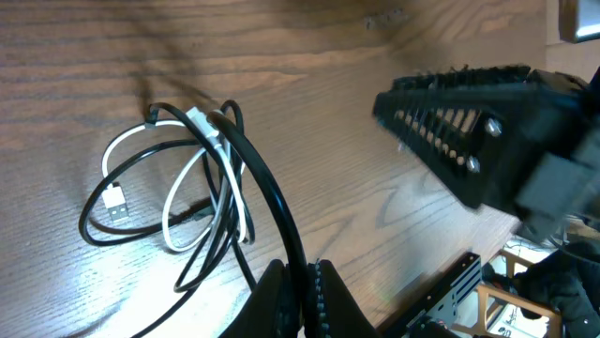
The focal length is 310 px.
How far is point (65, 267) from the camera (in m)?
0.23
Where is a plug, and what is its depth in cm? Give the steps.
Pixel: (113, 196)
Edge pixels: (110, 187), (120, 219)
Apparent size = sqrt((120 - 110)^2 + (219 - 187)^2) = 34 px
Physical size: about 2.7 cm
Depth = focal length * physical size / apparent size = 310 * 2.7 / 34 = 24.6 cm
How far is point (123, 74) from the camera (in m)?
0.23
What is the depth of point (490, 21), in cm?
51.9
